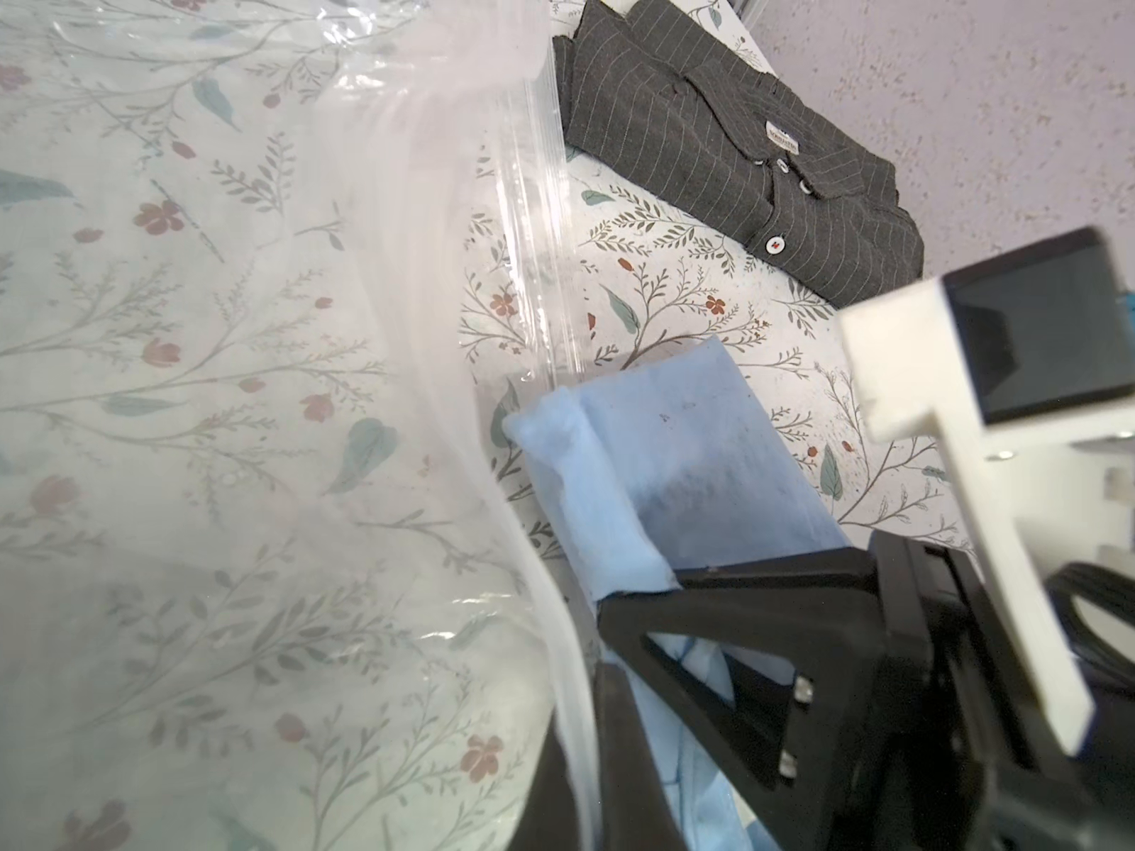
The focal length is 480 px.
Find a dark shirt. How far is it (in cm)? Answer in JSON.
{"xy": [669, 108], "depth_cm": 31.9}
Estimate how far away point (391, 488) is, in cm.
18.3
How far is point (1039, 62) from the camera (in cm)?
36.8
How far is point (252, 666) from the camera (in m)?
0.149
